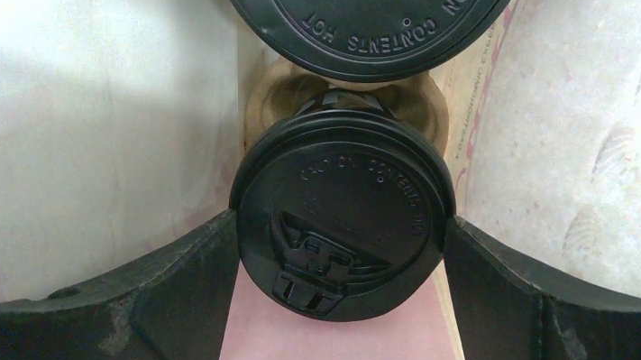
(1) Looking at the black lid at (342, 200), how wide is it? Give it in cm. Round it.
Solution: 8 centimetres
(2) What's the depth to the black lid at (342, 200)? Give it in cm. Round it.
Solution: 14 centimetres
